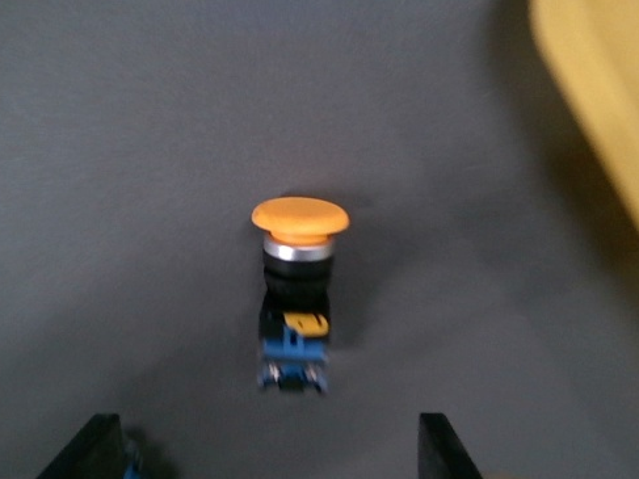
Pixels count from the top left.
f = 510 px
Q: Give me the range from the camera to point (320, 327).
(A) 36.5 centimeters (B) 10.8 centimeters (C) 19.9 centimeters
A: (C) 19.9 centimeters
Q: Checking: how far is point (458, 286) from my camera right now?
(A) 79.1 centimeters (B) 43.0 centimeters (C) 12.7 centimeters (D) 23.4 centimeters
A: (D) 23.4 centimeters
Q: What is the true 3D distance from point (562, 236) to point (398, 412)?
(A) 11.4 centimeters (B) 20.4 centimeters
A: (A) 11.4 centimeters
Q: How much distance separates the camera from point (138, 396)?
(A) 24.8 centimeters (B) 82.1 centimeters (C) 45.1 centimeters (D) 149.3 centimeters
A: (A) 24.8 centimeters
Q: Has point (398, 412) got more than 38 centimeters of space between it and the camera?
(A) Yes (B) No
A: (B) No
